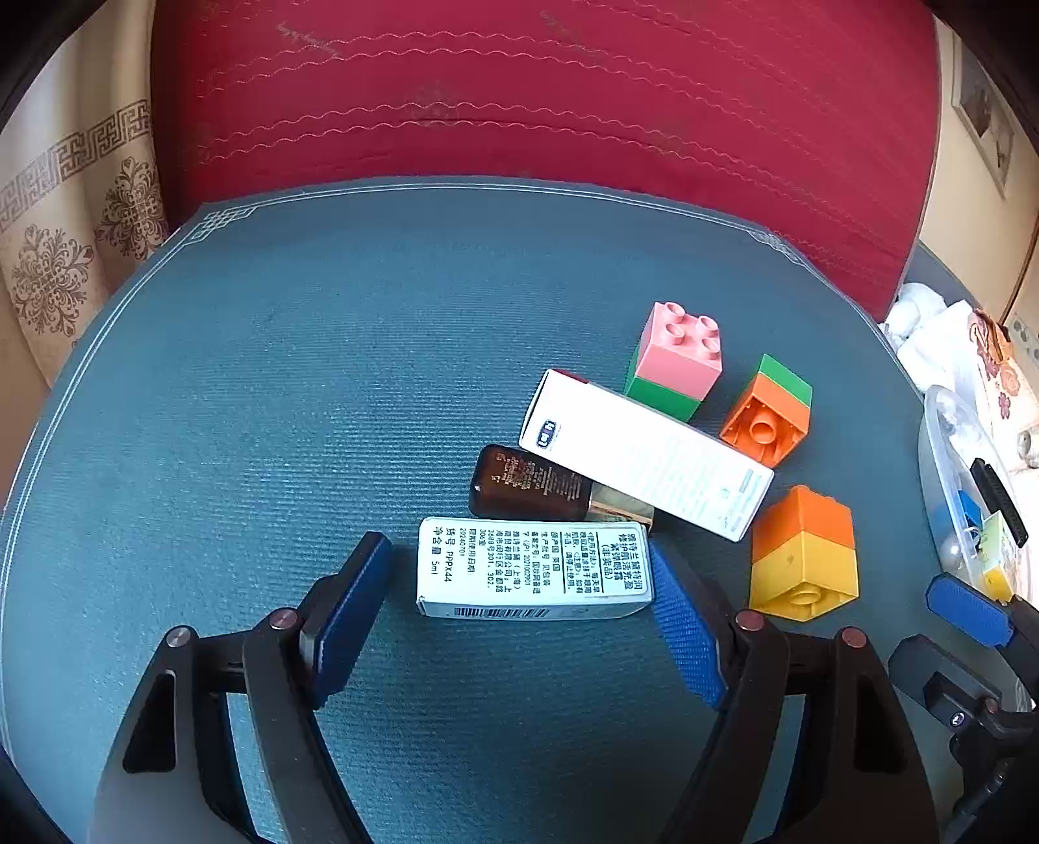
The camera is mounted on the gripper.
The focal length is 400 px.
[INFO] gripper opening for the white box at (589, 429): 2.5 cm
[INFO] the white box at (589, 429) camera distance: 11.0 cm
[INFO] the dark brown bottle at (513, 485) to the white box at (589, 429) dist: 2.9 cm
